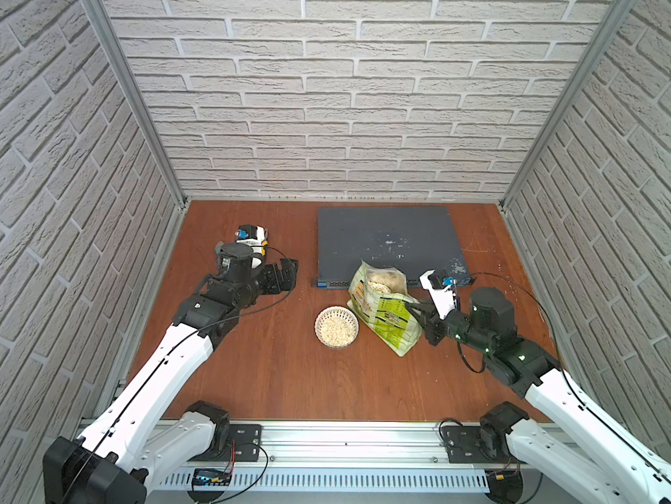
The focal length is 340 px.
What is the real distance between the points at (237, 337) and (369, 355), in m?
0.351
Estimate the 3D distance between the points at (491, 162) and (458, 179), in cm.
11.5
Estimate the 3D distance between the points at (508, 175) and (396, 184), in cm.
38.1
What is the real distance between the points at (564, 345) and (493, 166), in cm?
58.5
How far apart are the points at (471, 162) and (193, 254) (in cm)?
95.6
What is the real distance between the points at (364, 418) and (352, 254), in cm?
43.9
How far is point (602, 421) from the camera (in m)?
0.475
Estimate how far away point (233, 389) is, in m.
0.834
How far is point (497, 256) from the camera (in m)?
1.087
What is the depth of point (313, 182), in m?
1.218
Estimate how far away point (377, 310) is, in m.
0.814
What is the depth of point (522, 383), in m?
0.542
